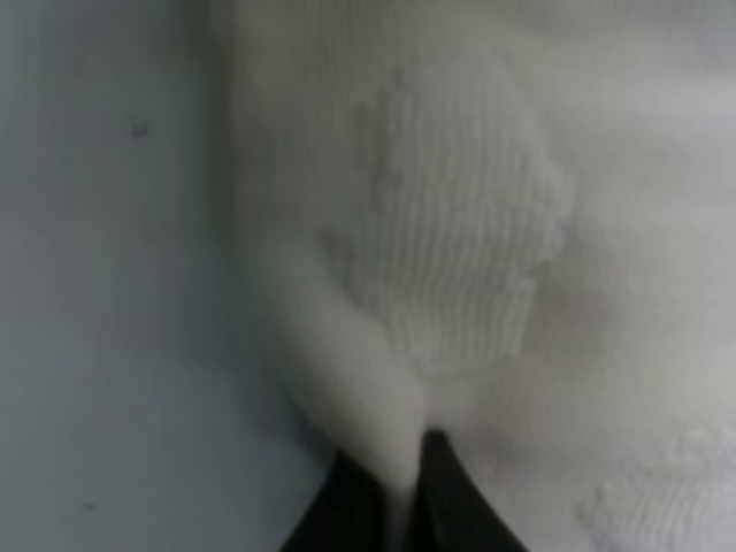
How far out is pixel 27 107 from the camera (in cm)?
10.4

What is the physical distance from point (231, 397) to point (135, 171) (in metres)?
0.040

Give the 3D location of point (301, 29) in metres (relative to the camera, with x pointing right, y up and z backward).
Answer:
(-0.009, 0.035, -0.098)

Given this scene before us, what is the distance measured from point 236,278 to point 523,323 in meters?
0.046

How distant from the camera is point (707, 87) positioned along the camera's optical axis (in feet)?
0.334

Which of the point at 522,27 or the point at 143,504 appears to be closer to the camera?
the point at 522,27

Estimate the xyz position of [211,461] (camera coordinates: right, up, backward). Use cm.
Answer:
(-2.8, -3.2, -12.3)

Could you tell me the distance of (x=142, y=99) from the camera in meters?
0.103

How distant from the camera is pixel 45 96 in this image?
0.103m

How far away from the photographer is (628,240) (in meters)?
0.105

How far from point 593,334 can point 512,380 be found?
0.014 meters

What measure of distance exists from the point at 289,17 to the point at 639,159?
0.054 metres

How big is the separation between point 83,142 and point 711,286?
0.098 meters

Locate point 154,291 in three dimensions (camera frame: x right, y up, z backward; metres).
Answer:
(-0.035, -0.002, -0.113)

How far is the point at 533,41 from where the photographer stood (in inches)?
3.86

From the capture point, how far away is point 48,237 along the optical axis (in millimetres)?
110

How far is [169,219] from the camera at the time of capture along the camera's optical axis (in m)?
0.109

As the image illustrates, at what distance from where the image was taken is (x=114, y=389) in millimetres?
119

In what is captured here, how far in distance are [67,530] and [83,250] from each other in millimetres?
54
